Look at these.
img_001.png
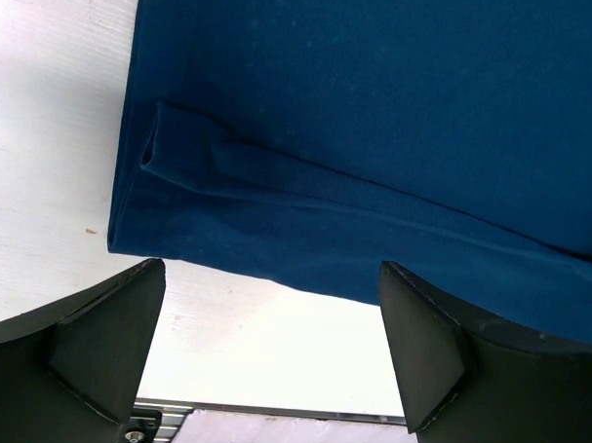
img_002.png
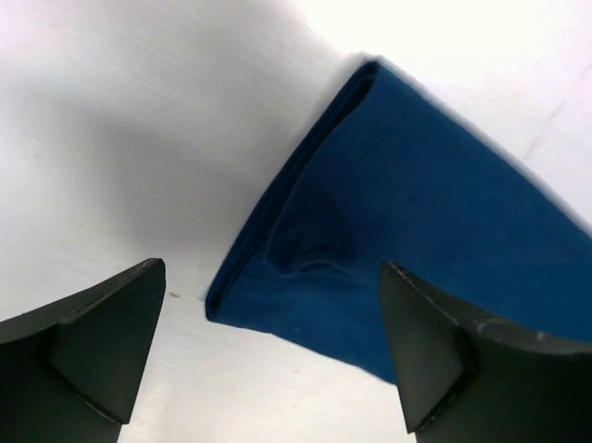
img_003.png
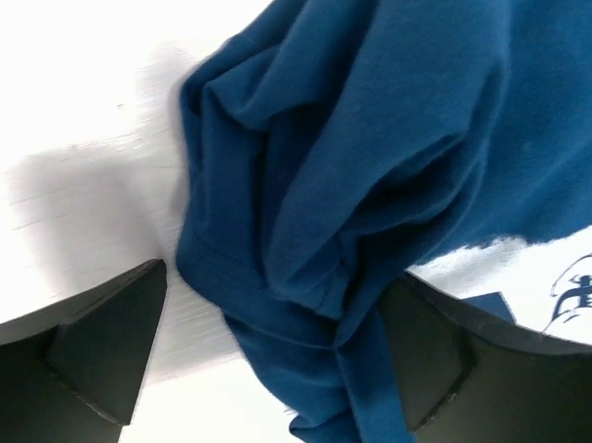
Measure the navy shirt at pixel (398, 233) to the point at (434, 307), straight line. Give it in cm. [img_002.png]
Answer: 12.1
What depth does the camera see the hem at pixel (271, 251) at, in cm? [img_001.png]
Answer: 27.7
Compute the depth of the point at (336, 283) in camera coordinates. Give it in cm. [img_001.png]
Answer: 30.9
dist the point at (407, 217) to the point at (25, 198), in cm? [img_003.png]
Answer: 12.2
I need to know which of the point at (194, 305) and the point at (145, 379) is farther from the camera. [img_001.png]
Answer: point at (145, 379)
